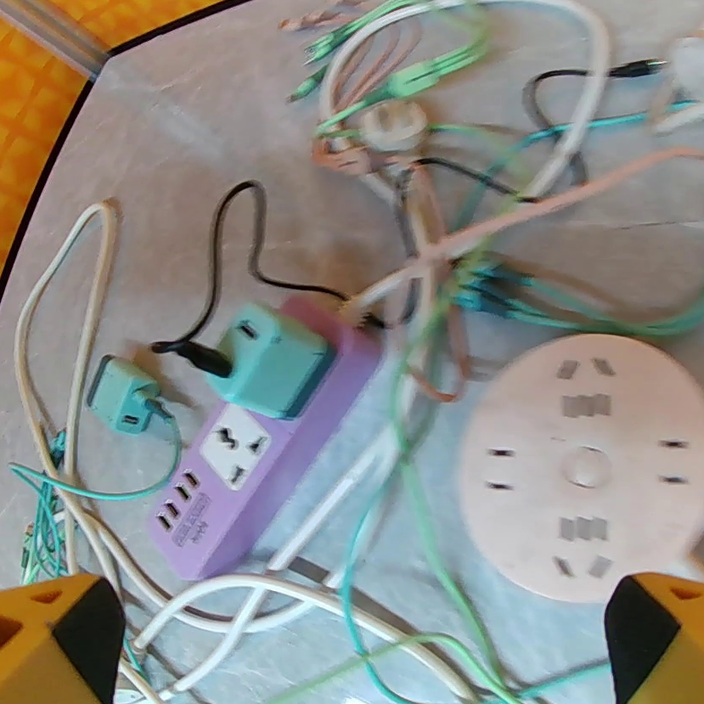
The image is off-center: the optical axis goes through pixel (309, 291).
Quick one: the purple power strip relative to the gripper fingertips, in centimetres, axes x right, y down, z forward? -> [-1.7, 1.0, 18.6]
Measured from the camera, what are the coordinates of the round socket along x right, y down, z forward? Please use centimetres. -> [8.7, 5.4, 18.8]
